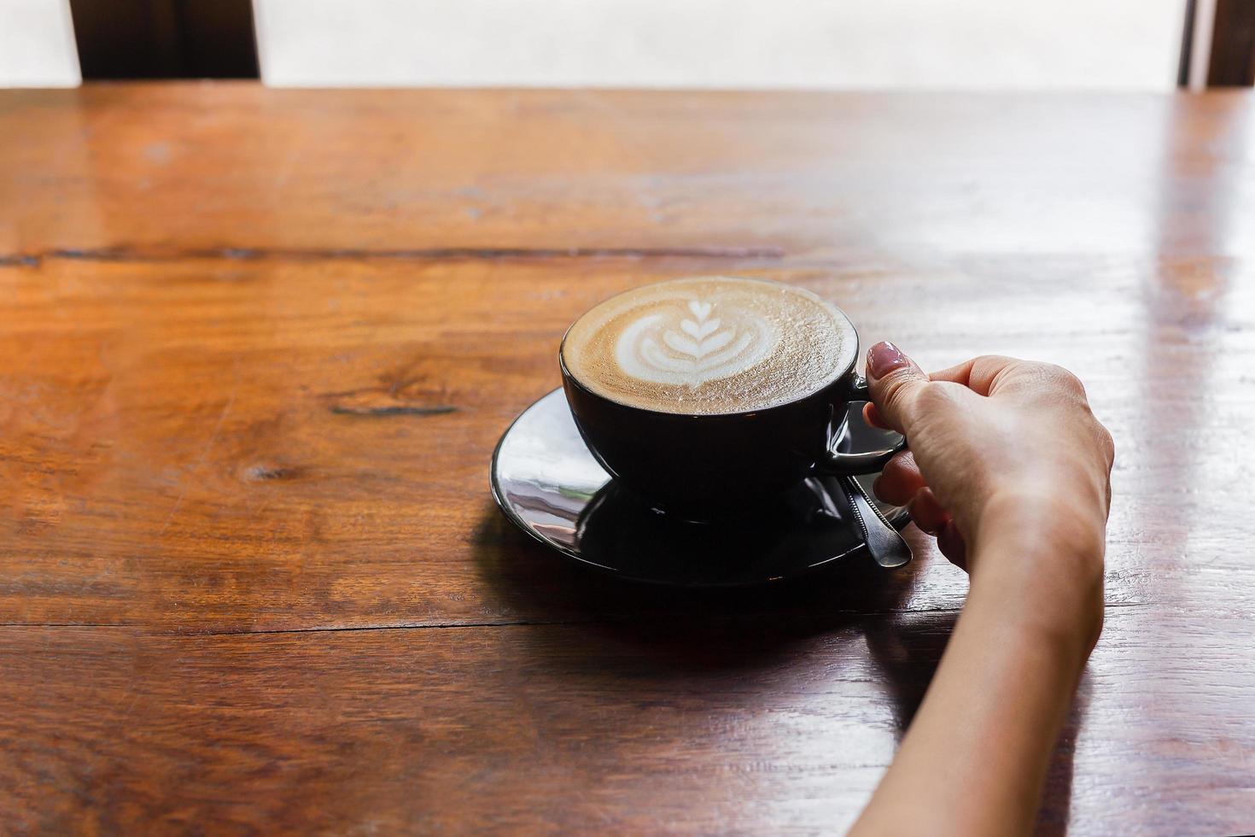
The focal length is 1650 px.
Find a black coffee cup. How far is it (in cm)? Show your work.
Position in the image: (721, 447)
Endpoints: (589, 449), (905, 441)
Size in pixels = √((905 - 589)² + (449 - 441)²) = 316 px
Physical size ≈ 11.0 cm
Distance = focal length × physical size / size in pixels = 1650 × 11.0 / 316 = 57.4 cm
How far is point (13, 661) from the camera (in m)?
0.555
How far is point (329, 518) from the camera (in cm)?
62.9
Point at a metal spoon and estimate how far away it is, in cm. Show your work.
Position in the image: (876, 529)
Endpoints: (843, 477), (900, 566)
Size in pixels = √((900 - 843)² + (566 - 477)²) = 106 px
Physical size ≈ 3.7 cm
Distance = focal length × physical size / size in pixels = 1650 × 3.7 / 106 = 57.6 cm
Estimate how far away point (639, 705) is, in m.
0.532
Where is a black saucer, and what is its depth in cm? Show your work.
Position in the image: (658, 540)
Endpoints: (492, 483), (902, 524)
Size in pixels = √((902 - 492)² + (524 - 483)²) = 412 px
Physical size ≈ 14.9 cm
Distance = focal length × physical size / size in pixels = 1650 × 14.9 / 412 = 59.7 cm
